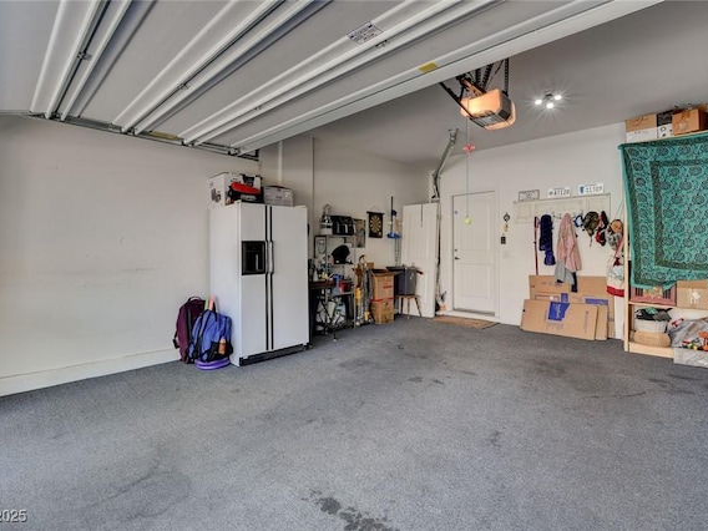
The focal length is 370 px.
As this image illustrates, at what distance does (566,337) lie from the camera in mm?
5325

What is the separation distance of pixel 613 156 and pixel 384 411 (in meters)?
4.95

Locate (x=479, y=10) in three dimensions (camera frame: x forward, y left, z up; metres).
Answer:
(1.95, -0.67, 1.36)

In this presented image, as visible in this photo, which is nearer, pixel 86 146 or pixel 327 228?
pixel 86 146

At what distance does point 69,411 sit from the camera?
9.83 feet

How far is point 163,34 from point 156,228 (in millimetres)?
2538

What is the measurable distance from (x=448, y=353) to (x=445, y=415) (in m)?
1.74

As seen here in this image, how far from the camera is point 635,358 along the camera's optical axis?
14.1ft

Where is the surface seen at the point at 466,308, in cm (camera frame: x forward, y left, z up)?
(697, -215, -82)

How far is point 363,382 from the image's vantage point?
3.58 meters

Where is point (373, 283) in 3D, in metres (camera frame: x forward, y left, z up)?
(6.33, -0.33, -0.31)

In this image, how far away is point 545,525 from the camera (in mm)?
1726

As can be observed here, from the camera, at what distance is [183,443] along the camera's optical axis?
2489 millimetres

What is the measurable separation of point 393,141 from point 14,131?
4482 mm

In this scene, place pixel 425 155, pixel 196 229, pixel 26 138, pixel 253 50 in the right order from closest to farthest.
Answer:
pixel 253 50 < pixel 26 138 < pixel 196 229 < pixel 425 155

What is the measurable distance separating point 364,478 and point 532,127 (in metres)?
5.22

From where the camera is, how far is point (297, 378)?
146 inches

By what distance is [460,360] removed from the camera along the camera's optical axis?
4.25 m

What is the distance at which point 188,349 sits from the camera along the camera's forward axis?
13.6 ft

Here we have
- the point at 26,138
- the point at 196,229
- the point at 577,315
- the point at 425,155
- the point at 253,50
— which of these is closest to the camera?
the point at 253,50

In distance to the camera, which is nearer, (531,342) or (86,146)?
(86,146)

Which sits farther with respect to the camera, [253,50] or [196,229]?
[196,229]

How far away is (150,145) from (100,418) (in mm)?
2868
